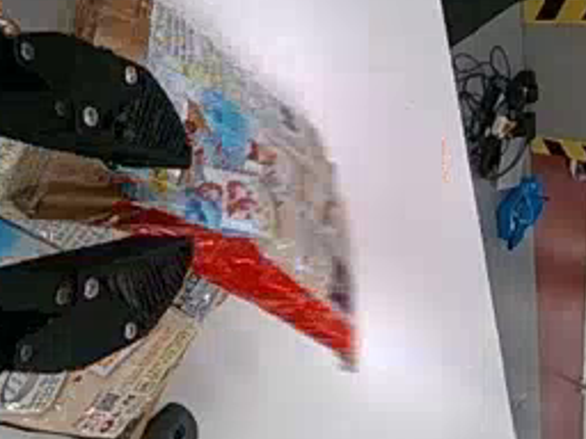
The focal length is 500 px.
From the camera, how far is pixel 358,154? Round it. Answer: It's about 42 cm away.
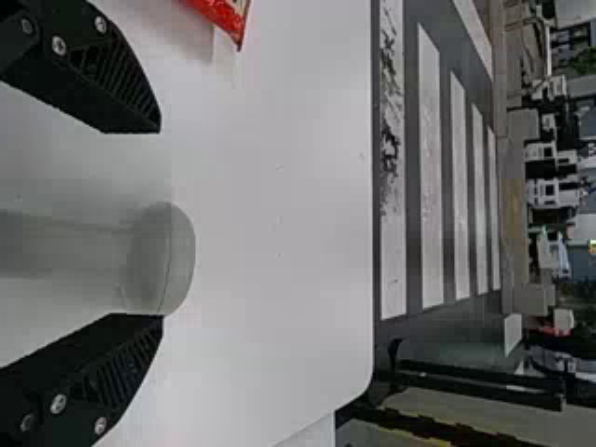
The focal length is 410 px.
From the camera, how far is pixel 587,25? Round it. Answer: It's about 1140 cm away.
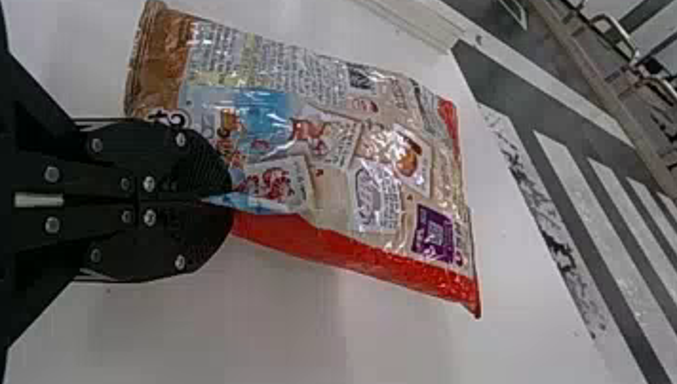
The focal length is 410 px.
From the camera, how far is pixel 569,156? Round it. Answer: It's about 344 cm away.
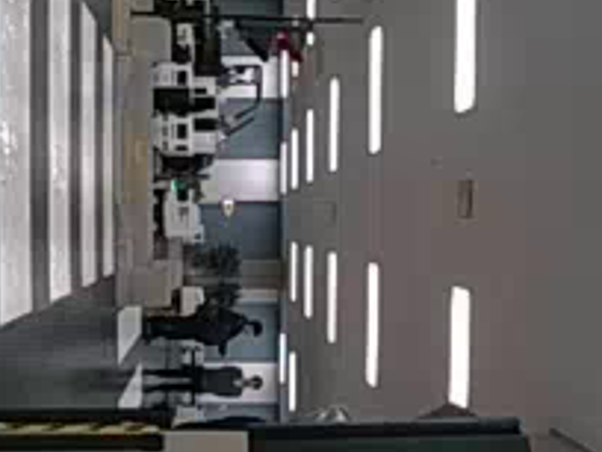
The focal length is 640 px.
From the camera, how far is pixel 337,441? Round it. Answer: It's about 165 cm away.
